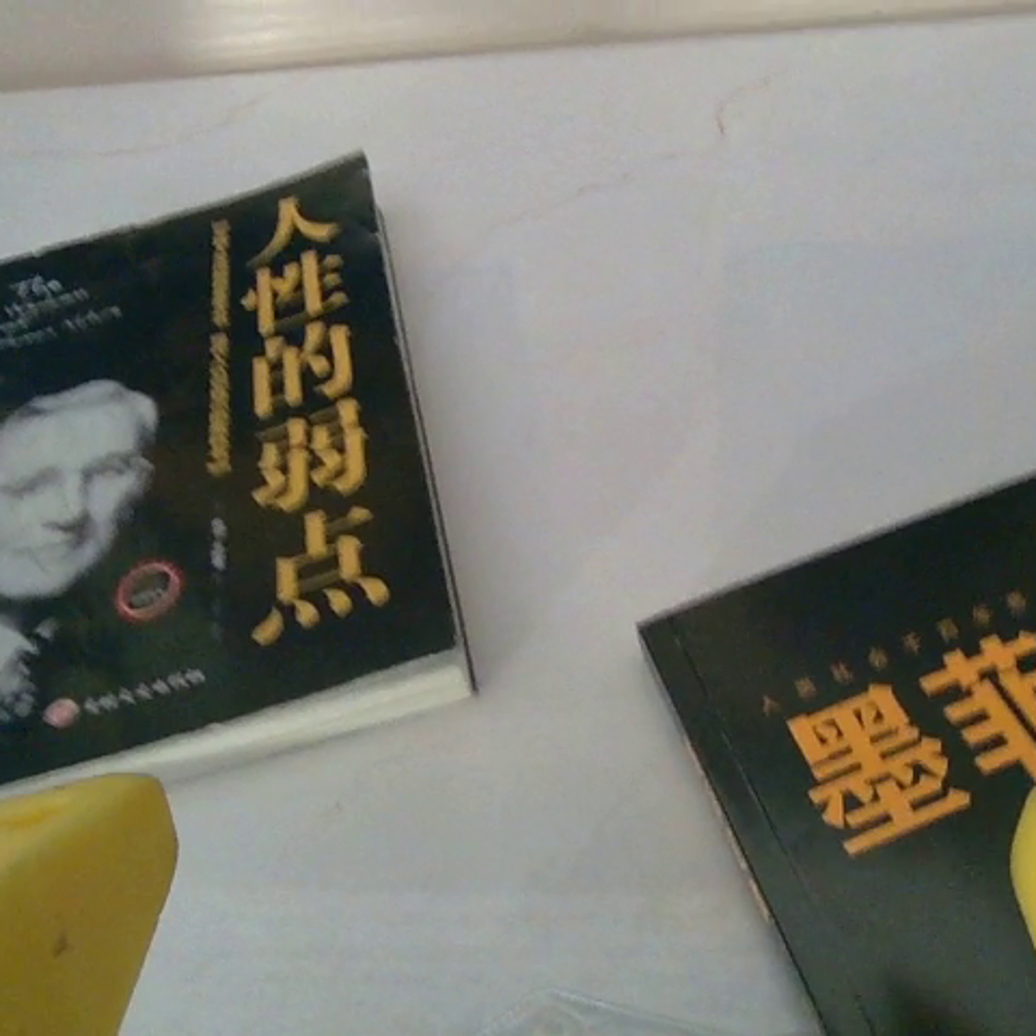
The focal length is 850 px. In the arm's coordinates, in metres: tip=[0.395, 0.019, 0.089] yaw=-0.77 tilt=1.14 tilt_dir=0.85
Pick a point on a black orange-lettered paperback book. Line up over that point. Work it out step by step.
Black orange-lettered paperback book: pixel (974, 737)
Where the gripper would land: (630, 966)
Gap right in the image ≈ 0.067 m
Gap up in the image ≈ 0.036 m
Image right, in the arm's axes = (cos(yaw), sin(yaw)) = (cos(-0.77), sin(-0.77)) = (0.718, -0.696)
Image up, in the arm's axes = (-sin(yaw), cos(yaw)) = (0.696, 0.718)
Move = gap right × image right + gap up × image up = 0.067 × (0.718, -0.696) + 0.036 × (0.696, 0.718) = (0.073, -0.021) m
Target = tip + move = (0.395, 0.019) + (0.073, -0.021) = (0.468, -0.002) m
Distance to move = √(0.073² + (-0.021)²) = 0.076 m
Lined up already (within 0.02 m)? 0.076 ≥ 0.02, so no
